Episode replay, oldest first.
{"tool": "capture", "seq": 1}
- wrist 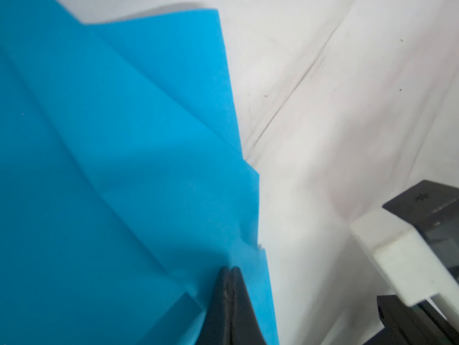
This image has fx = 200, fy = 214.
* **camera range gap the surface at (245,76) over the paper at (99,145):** 2 cm
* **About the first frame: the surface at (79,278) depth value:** 7 cm
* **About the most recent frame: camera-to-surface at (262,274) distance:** 11 cm
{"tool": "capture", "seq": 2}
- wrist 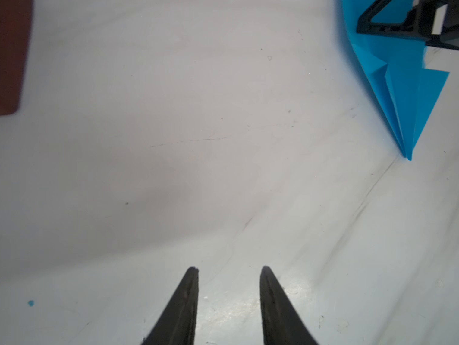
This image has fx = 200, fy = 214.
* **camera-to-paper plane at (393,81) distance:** 22 cm
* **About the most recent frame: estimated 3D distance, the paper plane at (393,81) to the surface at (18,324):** 37 cm
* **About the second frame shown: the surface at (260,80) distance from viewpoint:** 19 cm
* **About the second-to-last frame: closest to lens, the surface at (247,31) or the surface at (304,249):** the surface at (247,31)
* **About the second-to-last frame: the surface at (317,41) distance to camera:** 11 cm
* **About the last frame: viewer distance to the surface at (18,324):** 13 cm
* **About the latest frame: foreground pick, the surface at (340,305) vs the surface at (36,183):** the surface at (36,183)
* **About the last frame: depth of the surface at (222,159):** 17 cm
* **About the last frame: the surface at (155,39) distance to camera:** 16 cm
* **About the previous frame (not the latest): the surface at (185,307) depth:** 9 cm
